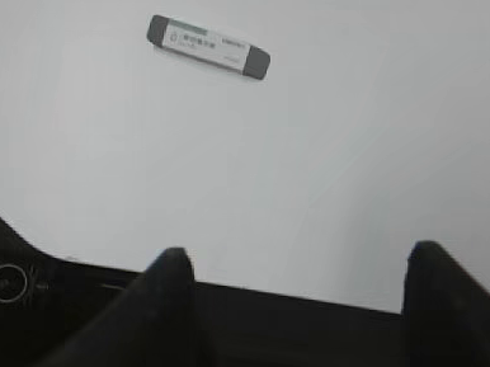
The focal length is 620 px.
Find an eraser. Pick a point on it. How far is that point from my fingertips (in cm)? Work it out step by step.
Where the fingertips would meet: at (305, 294), depth ≈ 12.1 cm
Eraser: at (210, 47), depth ≈ 32.0 cm
Forward = object depth - fingertip depth = 32.0 - 12.1 = 19.9 cm
Right of the fingertips ≈ -5.1 cm
Down from the fingertips ≈ -8.5 cm
Distance = √(forward² + right² + down²) = √(19.9² + (-5.1)² + (-8.5)²) = 22.2 cm
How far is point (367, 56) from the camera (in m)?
0.337
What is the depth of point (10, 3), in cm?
31.7
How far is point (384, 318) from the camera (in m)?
0.329
